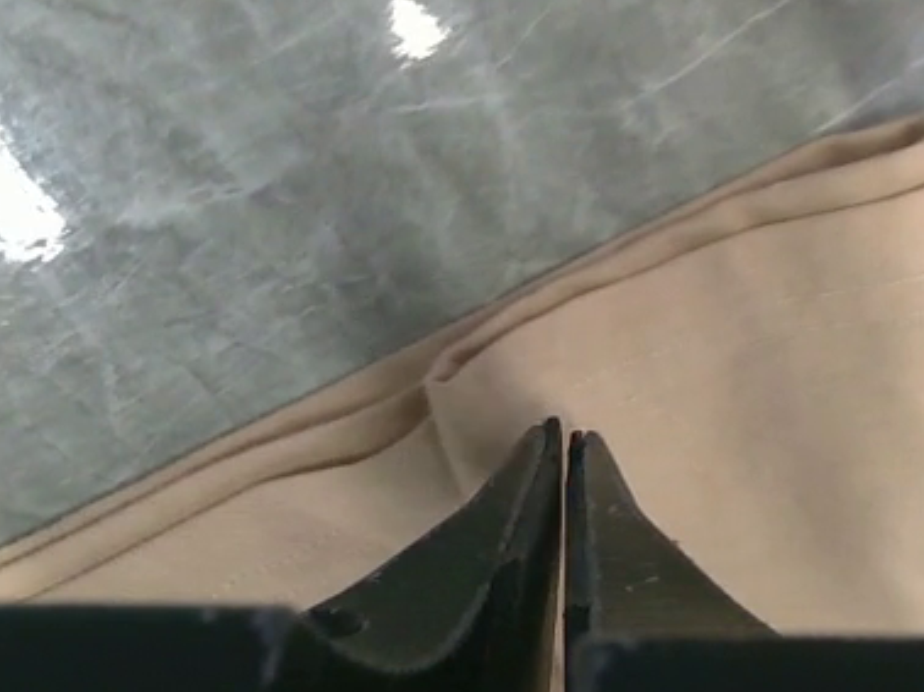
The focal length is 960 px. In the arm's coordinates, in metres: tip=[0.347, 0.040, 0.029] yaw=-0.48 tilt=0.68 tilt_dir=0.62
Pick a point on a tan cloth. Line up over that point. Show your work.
Tan cloth: pixel (783, 355)
Going straight down, the gripper lands at: (537, 415)
Offset right in the image ≈ 0.046 m
Offset up in the image ≈ 0.007 m
Image right, in the arm's axes = (cos(yaw), sin(yaw)) = (cos(-0.48), sin(-0.48)) = (0.887, -0.462)
Image up, in the arm's axes = (-sin(yaw), cos(yaw)) = (0.462, 0.887)
Move = offset right × image right + offset up × image up = 0.046 × (0.887, -0.462) + 0.007 × (0.462, 0.887) = (0.044, -0.015) m
Target = tip + move = (0.347, 0.040) + (0.044, -0.015) = (0.391, 0.025) m
Distance to move = √(0.044² + (-0.015)²) = 0.046 m
Already lined up (within 0.02 m)? 0.046 ≥ 0.02, so no
